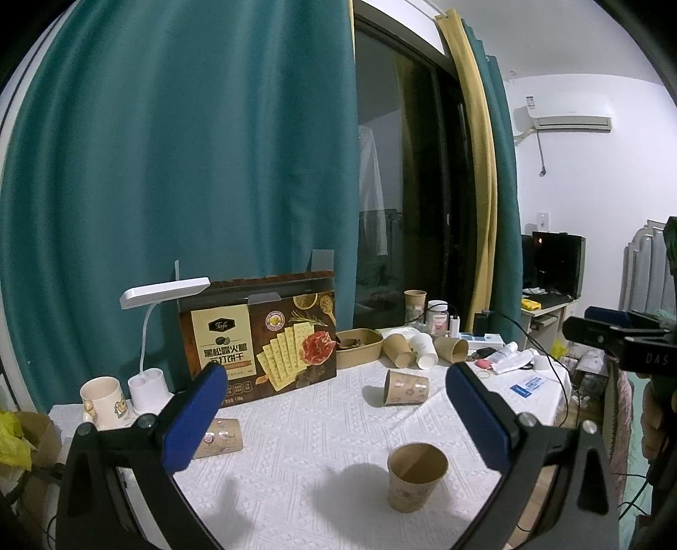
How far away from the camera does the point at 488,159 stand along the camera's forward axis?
3.087 feet

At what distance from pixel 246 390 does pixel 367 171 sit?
1.495m

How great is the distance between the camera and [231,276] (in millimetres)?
565

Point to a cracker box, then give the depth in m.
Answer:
[260,336], 0.496 m

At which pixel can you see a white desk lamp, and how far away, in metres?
(163, 291), 0.301 metres

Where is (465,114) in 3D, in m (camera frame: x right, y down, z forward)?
(0.734, -0.978, 1.086)

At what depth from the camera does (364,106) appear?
1297 millimetres

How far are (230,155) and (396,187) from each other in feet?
3.778

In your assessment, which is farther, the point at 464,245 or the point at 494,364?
the point at 464,245

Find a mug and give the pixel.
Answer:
(102, 400)

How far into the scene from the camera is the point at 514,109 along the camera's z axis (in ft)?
5.002

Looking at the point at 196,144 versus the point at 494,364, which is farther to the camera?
the point at 494,364

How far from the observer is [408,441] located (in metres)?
0.381

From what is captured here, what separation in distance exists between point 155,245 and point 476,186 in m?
1.241

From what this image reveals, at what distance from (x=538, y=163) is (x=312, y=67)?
2131 mm

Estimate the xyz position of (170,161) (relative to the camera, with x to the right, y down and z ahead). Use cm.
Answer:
(-34.6, -26.7, 42.0)

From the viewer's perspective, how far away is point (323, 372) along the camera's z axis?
594mm

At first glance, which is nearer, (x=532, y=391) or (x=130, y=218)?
(x=130, y=218)

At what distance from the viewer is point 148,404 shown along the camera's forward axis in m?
0.388

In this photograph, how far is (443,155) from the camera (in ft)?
3.770

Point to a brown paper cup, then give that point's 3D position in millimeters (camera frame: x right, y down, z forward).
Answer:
[416,476], at (112, 260, 278)
